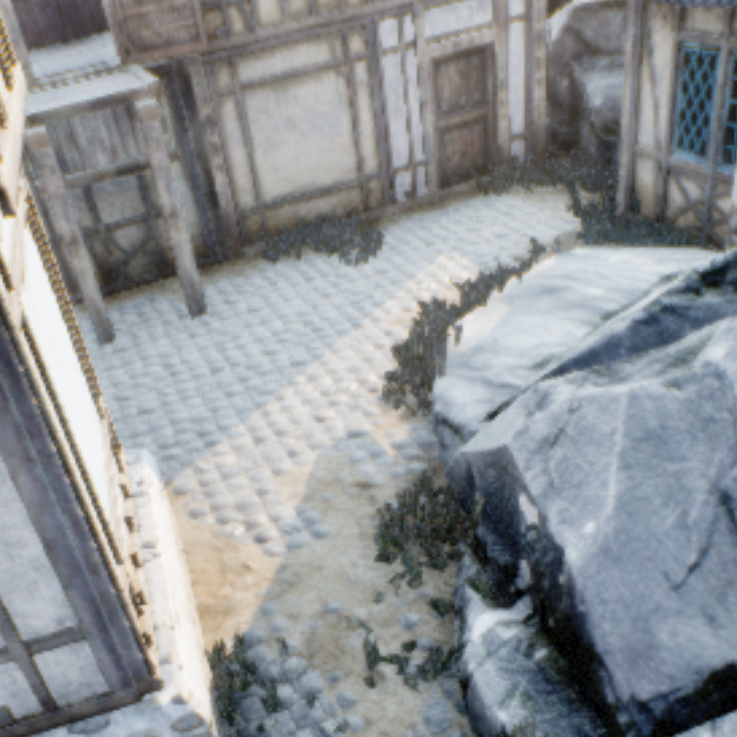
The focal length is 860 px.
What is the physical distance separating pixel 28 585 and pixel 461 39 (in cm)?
1254

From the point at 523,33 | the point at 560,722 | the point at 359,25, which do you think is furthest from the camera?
the point at 523,33

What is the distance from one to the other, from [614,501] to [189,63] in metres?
10.1

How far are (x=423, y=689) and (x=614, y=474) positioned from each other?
6.80 ft

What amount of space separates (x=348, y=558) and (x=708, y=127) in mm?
7482

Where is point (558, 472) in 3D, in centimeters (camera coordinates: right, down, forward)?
(138, 82, 642)

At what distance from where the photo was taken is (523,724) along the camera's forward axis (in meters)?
5.46

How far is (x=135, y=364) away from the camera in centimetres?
1173

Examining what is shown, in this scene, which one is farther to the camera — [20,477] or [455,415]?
[455,415]

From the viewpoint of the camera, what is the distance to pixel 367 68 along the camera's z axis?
14544 millimetres

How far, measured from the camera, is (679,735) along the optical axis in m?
5.13

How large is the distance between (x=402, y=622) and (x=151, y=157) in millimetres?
7581

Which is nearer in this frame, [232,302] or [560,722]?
[560,722]

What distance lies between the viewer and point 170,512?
25.3 ft

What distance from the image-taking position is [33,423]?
13.7ft

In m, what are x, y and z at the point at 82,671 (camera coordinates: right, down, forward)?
(-1.74, 1.83, 4.85)

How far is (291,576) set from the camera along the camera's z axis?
7.43m

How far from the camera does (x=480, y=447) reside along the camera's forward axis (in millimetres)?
7567

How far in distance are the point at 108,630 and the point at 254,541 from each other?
323 centimetres

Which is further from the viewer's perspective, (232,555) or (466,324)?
(466,324)

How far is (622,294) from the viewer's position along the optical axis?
10478mm

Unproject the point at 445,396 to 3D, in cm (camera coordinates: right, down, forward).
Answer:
(77, 37, 912)

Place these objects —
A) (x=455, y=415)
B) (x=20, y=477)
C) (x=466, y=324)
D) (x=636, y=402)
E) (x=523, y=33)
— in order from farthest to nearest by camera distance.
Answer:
(x=523, y=33), (x=466, y=324), (x=455, y=415), (x=636, y=402), (x=20, y=477)
